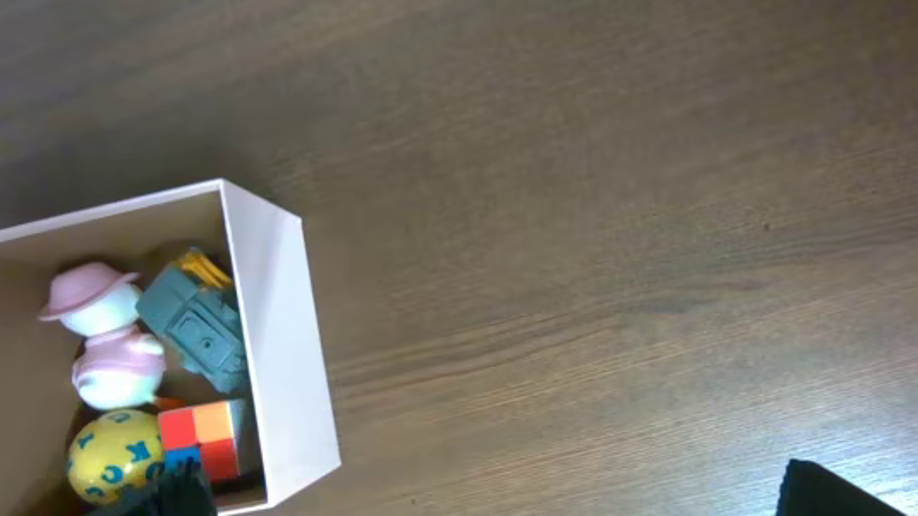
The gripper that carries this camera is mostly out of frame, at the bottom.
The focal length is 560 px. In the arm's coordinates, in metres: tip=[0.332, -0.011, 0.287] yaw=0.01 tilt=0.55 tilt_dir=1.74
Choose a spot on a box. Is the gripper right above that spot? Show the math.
Box: pixel (12, 352)
Where the gripper would land: (527, 387)
Gap right in the image ≈ -0.336 m
Gap up in the image ≈ 0.023 m
Image right, in the arm's axes = (cos(yaw), sin(yaw)) = (cos(0.01), sin(0.01)) = (1.000, 0.010)
Image up, in the arm's axes = (-sin(yaw), cos(yaw)) = (-0.010, 1.000)
Move = gap right · image right + gap up · image up = -0.336 · (1.000, 0.010) + 0.023 · (-0.010, 1.000) = (-0.336, 0.020) m
New position = tip + move = (0.332, -0.011) + (-0.336, 0.020) = (-0.004, 0.009) m
Length of the move = √((-0.336)² + 0.020²) = 0.337 m
Lined up (within 0.02 m)? 0.337 ≥ 0.02, so no
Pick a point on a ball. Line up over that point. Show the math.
Ball: pixel (115, 453)
Where the gripper would land: (527, 387)
Gap right in the image ≈ -0.261 m
Gap up in the image ≈ -0.040 m
Image right, in the arm's axes = (cos(yaw), sin(yaw)) = (cos(0.01), sin(0.01)) = (1.000, 0.010)
Image up, in the arm's axes = (-sin(yaw), cos(yaw)) = (-0.010, 1.000)
Move = gap right · image right + gap up · image up = -0.261 · (1.000, 0.010) + (-0.040) · (-0.010, 1.000) = (-0.261, -0.043) m
New position = tip + move = (0.332, -0.011) + (-0.261, -0.043) = (0.071, -0.054) m
Length of the move = √((-0.261)² + (-0.043)²) = 0.265 m
Lined up to begin with (within 0.02 m)? 0.265 ≥ 0.02, so no
